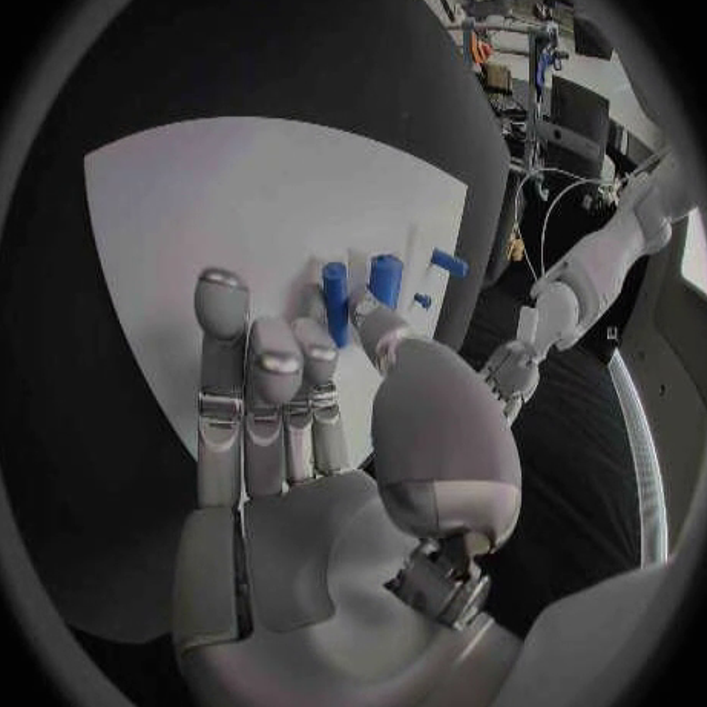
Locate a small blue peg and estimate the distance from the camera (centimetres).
(x=448, y=264), 21.4 cm
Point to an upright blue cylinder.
(x=336, y=301)
